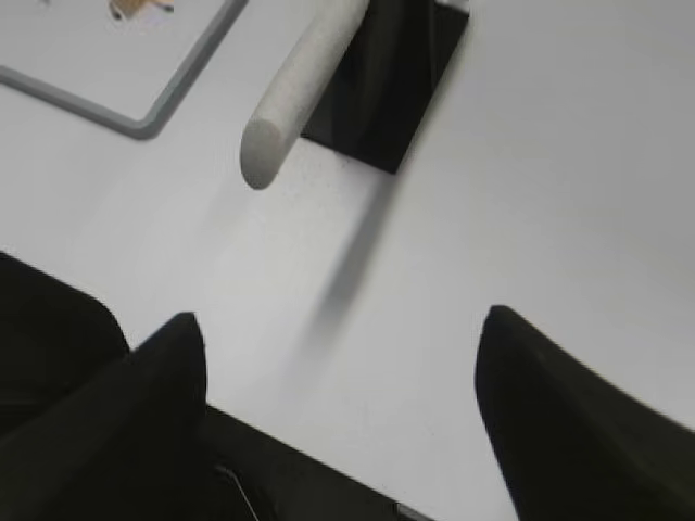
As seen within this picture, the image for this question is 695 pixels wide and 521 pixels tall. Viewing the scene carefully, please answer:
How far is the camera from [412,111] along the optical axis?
0.391 metres

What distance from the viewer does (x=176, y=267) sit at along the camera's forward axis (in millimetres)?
344

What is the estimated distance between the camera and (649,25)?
434 mm

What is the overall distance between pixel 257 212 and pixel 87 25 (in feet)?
0.667

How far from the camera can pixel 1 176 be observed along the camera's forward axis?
1.193ft

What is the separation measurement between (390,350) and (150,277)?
15.9 cm

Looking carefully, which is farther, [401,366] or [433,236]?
[433,236]

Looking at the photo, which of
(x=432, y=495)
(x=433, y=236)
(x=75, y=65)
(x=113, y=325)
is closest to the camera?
(x=432, y=495)

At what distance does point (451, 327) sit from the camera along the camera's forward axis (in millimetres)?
335

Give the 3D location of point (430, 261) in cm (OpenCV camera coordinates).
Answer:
(5.4, 1.4, 35.2)

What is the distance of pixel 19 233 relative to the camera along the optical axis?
348 mm

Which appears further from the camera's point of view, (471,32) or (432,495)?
(471,32)

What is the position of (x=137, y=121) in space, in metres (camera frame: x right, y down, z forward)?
(-0.148, -0.084, 0.375)

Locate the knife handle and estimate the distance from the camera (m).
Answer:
[294,103], 0.218 m

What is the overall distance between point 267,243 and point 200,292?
0.173 ft

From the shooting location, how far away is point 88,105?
14.94 inches

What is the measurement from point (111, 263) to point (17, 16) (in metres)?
0.220

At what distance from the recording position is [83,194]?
0.361m
